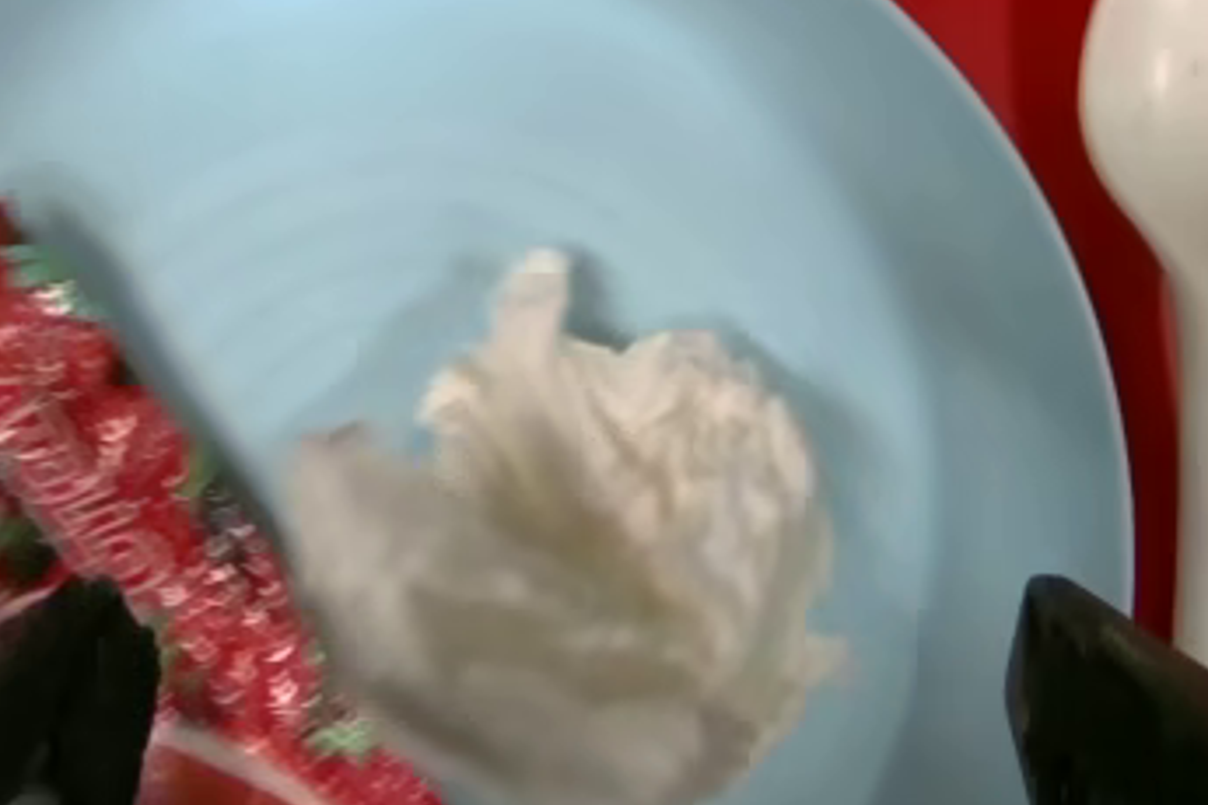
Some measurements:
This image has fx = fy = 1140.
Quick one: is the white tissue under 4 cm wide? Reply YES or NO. NO
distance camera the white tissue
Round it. 15 cm
